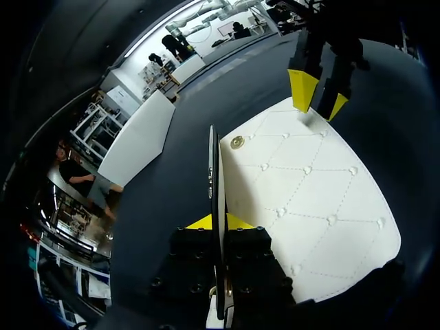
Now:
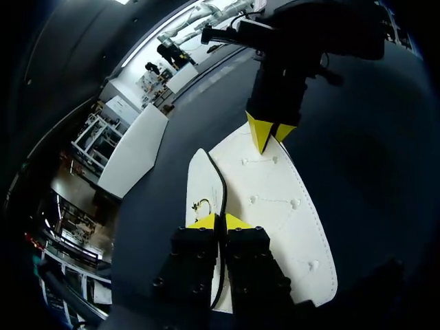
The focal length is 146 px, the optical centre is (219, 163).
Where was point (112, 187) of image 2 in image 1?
[113, 175]
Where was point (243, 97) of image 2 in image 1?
[262, 86]
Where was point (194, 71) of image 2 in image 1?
[201, 63]
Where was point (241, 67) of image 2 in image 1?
[254, 59]
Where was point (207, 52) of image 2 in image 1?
[212, 46]
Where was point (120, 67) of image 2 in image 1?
[123, 57]
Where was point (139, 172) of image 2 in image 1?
[143, 159]
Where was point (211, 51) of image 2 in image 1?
[216, 45]
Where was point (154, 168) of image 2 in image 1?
[161, 155]
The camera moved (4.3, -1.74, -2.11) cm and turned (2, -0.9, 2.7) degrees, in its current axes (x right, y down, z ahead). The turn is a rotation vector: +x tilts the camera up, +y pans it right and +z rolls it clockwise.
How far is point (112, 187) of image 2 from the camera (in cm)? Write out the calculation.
In image 1: (113, 175)
Lens distortion: too large to triangulate
Estimated depth ≈ 51.8 cm
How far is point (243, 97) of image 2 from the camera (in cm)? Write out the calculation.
In image 1: (262, 86)
Lens distortion: too large to triangulate
Estimated depth ≈ 36.2 cm
